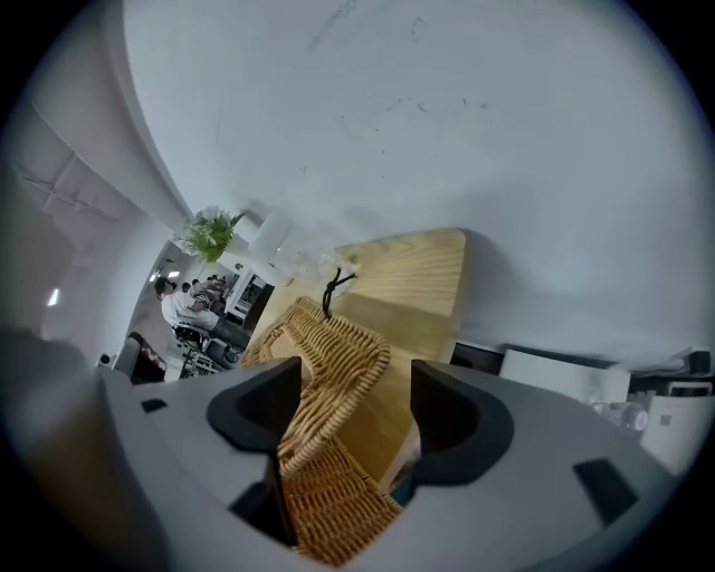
(1) Checking: how far is the spot at (255,159) from my camera right now?
[A] 19.4 cm
[B] 37.3 cm
Solution: A
(2) Which object lies further away from the lens, the spot at (407,387) or the spot at (394,336)?
[A] the spot at (394,336)
[B] the spot at (407,387)
Solution: A
(3) Let me check the distance from the spot at (392,164) to the spot at (407,387).
[A] 10.1 cm
[B] 20.2 cm
Solution: B
(4) How far apart, point to point, are the spot at (454,274) and the spot at (255,159)?
[A] 30.3 cm
[B] 53.9 cm
Solution: A
(5) Compute the depth of the spot at (408,345) in camera coordinates.
[A] 7.0 cm
[B] 15.1 cm
Solution: B
(6) So how far away from us is the spot at (392,164) in this picture?
[A] 7.8 cm
[B] 23.8 cm
[C] 4.5 cm
[D] 13.6 cm
Solution: D
(7) For this image, determine the depth of the spot at (297,144).
[A] 24.2 cm
[B] 15.1 cm
Solution: B
(8) What's the distance from my viewpoint to the spot at (454,274)?
[A] 28.9 cm
[B] 15.0 cm
Solution: B
